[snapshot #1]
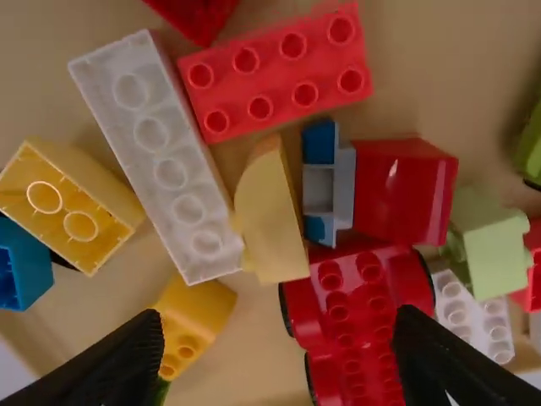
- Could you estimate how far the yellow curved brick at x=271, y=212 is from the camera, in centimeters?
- 11.8 cm.
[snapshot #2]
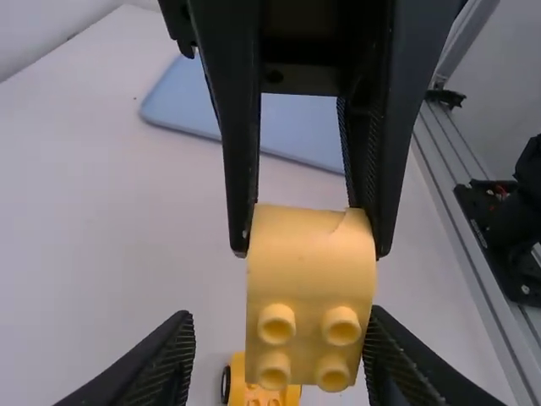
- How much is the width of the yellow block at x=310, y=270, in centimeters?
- 3.2 cm.
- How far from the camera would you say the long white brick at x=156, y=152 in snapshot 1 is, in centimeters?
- 12.9 cm.
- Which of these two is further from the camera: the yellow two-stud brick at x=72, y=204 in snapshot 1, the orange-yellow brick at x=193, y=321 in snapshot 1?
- The orange-yellow brick.
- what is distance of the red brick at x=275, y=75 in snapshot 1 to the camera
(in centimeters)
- 11.6 cm.
